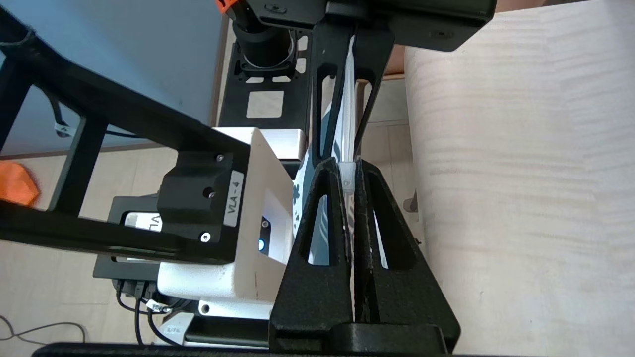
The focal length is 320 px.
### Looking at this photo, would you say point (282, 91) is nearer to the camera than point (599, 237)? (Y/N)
N

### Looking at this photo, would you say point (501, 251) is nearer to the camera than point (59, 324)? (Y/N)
Y

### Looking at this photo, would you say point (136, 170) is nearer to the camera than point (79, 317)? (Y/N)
N

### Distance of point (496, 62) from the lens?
33.0 cm

